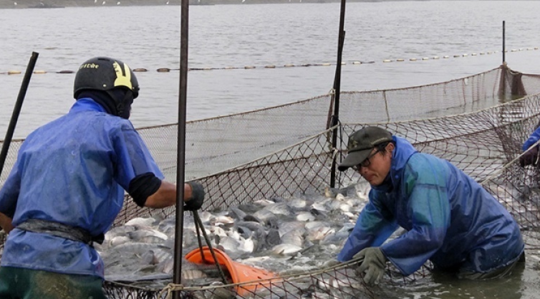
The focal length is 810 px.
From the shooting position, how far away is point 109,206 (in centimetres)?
469

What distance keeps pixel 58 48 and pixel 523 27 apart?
37.9 meters

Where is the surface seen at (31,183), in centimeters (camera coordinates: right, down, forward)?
(-131, 19, 458)

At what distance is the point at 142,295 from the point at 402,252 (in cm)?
165

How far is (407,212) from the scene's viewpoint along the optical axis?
5258 millimetres

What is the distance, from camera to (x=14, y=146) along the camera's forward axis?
9369 mm

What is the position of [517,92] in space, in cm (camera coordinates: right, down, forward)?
(527, -122, 1702)

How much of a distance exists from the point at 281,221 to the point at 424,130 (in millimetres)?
4147

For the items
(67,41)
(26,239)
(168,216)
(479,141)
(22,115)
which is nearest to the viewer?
(26,239)

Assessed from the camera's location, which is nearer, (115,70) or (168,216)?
(115,70)

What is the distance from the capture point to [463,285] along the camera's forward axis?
5.85 m

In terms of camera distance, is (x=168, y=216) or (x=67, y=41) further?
(x=67, y=41)

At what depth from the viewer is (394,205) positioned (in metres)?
5.37

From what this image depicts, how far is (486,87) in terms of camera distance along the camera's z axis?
17032 mm

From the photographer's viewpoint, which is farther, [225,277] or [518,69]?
[518,69]

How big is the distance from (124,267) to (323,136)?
4996 mm

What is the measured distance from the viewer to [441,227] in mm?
5131

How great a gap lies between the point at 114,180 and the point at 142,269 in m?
1.62

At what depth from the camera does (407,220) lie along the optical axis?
5366 millimetres

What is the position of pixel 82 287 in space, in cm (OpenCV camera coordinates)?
(-105, 78, 463)

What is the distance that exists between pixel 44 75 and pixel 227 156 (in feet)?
48.3

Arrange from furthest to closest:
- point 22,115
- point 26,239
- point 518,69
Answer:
point 518,69 > point 22,115 > point 26,239

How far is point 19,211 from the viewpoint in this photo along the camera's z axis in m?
4.63
